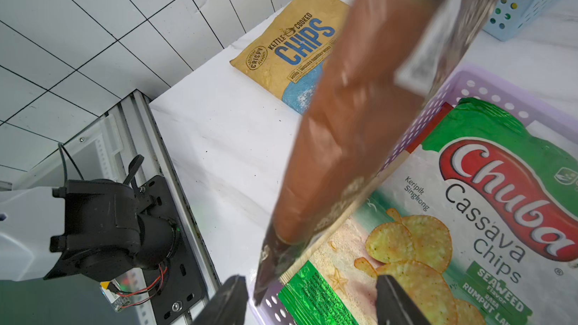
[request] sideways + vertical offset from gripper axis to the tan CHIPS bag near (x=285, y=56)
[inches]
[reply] left 1.8 in and up 1.8 in
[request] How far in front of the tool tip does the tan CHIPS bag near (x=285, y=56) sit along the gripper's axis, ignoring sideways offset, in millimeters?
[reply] 364 mm
